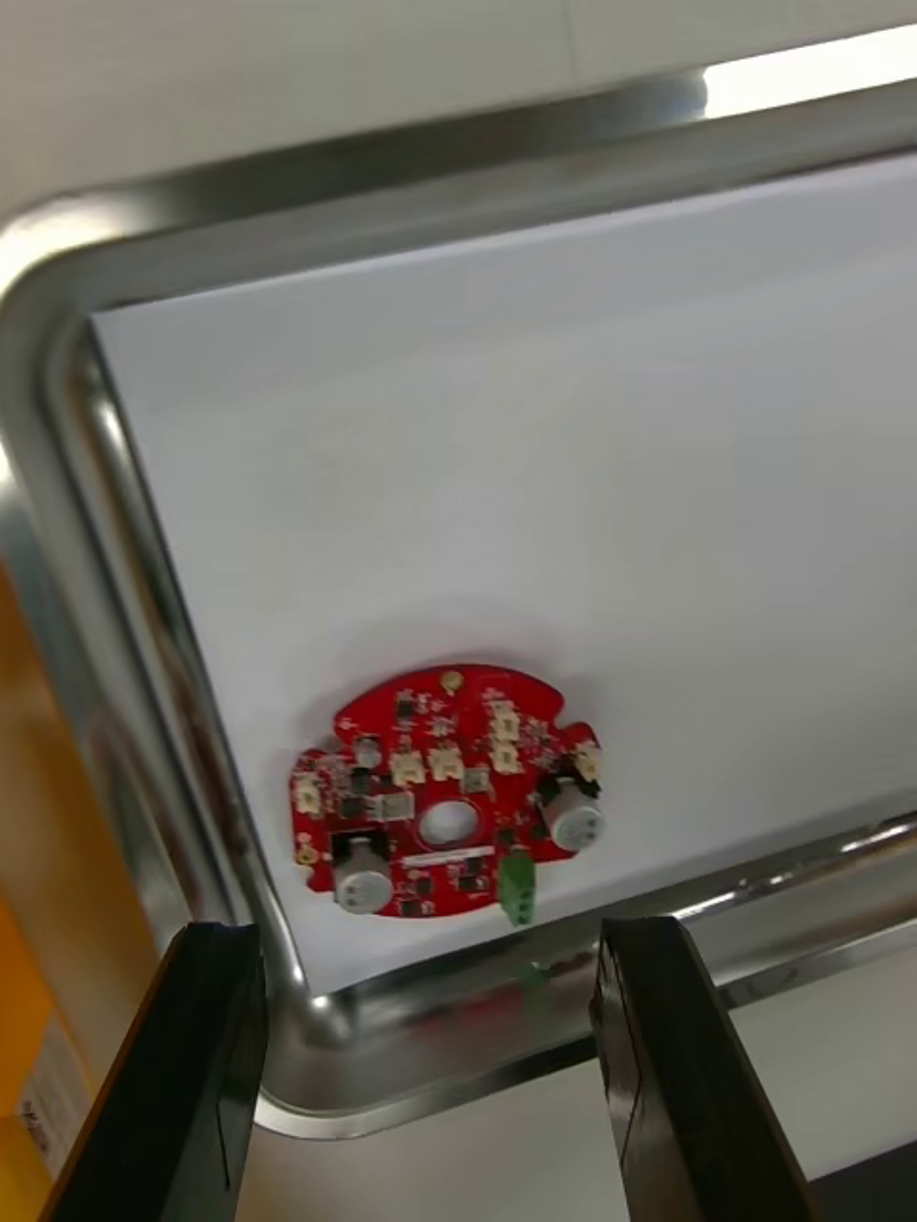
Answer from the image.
**Thinking about their actual sizes, which is smaller, the circuit board located at [438, 791] or the green connector?**
The green connector.

**The circuit board located at [438, 791] stays where it is. Does the shiny metal tray located at [77, 531] need to be moved left or right to reach it?**
Right.

**The shiny metal tray located at [77, 531] is the destination. Which way should the green connector be pushed: left or right?**
Left.

**Picture-wise, does getting the circuit board located at [438, 791] to the shiny metal tray located at [77, 531] require moving it down or up?**
Up.

**Should the green connector go down or up in the frame in order to reach the shiny metal tray located at [77, 531]?**
Up.

